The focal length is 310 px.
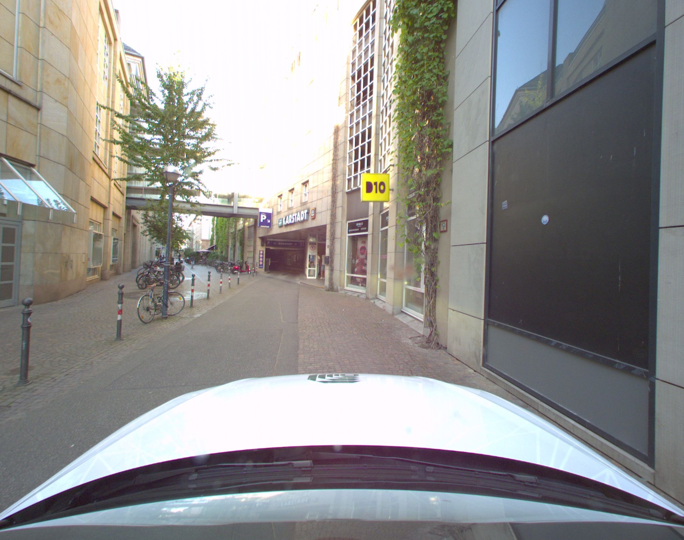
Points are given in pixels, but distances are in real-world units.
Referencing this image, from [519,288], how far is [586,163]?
140 centimetres

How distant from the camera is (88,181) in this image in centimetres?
1186

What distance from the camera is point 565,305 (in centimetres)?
301

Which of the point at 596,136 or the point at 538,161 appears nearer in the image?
the point at 596,136

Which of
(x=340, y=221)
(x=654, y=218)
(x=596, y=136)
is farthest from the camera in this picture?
(x=340, y=221)

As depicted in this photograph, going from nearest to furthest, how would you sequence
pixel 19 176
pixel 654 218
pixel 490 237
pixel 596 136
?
1. pixel 654 218
2. pixel 596 136
3. pixel 490 237
4. pixel 19 176

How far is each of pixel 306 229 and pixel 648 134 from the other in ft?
56.5

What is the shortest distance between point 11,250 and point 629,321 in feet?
40.6

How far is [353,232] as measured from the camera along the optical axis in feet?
46.6

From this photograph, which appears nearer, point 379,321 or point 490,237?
point 490,237

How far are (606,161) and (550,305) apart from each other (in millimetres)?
1358

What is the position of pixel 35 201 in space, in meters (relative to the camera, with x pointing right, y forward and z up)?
(-8.64, 8.32, 1.88)

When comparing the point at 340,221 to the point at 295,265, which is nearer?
the point at 340,221

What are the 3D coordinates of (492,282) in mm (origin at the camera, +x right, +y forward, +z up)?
(1923, 4111, -154)

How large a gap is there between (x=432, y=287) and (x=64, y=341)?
6.79 meters

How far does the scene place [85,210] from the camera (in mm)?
11631

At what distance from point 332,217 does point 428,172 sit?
952 cm

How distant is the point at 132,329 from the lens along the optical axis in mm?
6606

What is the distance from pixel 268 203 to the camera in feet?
83.4

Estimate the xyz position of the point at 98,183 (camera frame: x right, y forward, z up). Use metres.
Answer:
(-11.27, 13.73, 3.90)

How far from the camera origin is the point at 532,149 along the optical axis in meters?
3.46

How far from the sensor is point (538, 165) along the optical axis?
335cm

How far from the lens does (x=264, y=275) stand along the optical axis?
84.2 feet
